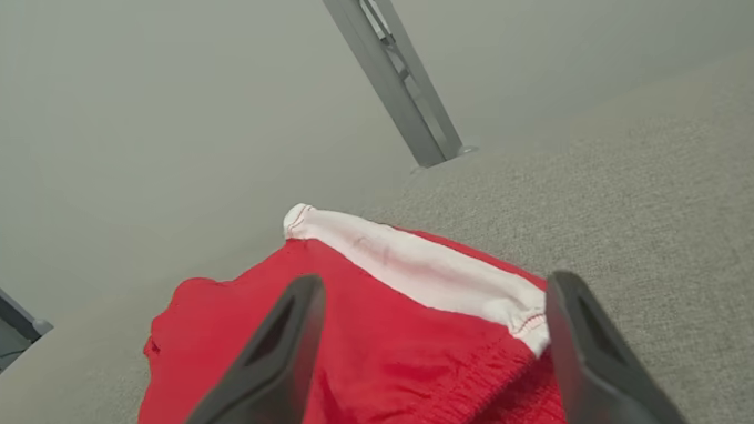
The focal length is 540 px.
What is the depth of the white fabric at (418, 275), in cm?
24.3
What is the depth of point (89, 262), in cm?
100.3
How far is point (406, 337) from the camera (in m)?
0.208
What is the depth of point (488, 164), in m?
0.381
